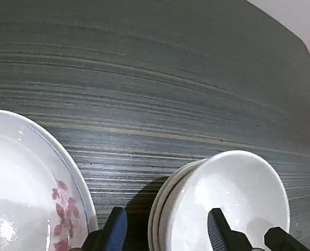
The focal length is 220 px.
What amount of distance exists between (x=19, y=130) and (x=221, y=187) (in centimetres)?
16.3

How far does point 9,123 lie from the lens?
139 millimetres

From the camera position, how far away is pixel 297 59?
0.460m

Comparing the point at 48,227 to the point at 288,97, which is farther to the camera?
the point at 288,97

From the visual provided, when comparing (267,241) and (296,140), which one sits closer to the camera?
(267,241)

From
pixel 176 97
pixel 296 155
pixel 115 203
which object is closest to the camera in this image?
pixel 115 203

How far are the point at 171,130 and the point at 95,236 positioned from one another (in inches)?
6.29

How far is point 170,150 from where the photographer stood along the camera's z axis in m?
0.224

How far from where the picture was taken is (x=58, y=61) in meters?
0.206

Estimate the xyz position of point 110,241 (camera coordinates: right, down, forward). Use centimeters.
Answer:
(-2.0, 5.0, 8.4)

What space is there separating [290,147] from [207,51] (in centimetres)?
21.5

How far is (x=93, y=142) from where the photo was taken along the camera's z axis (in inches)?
7.67

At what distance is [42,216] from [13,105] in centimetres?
10.6

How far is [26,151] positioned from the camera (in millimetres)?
147

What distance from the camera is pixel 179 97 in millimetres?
251

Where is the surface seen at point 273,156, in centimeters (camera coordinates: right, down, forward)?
(18.2, 4.3, 29.3)

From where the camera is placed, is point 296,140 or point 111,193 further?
point 296,140

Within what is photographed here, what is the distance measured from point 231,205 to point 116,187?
0.103 meters

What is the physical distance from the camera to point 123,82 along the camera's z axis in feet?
0.748

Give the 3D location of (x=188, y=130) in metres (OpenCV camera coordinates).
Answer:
(0.037, 0.005, 0.241)

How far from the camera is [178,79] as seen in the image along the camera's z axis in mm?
260

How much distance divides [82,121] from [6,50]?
4.92 inches

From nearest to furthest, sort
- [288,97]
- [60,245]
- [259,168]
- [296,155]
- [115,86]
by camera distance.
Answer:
1. [60,245]
2. [259,168]
3. [115,86]
4. [296,155]
5. [288,97]
